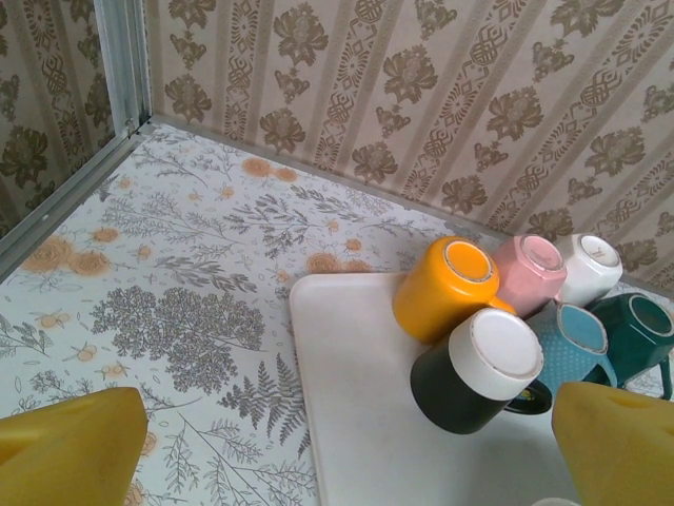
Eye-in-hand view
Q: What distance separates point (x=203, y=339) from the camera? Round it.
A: 15in
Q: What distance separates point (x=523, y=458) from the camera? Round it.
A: 15in
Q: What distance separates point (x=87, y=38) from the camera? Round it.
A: 19in
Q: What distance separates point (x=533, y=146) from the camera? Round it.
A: 21in
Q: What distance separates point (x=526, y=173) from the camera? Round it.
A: 22in
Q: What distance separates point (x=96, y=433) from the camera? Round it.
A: 3in
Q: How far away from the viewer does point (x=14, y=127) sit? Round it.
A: 17in
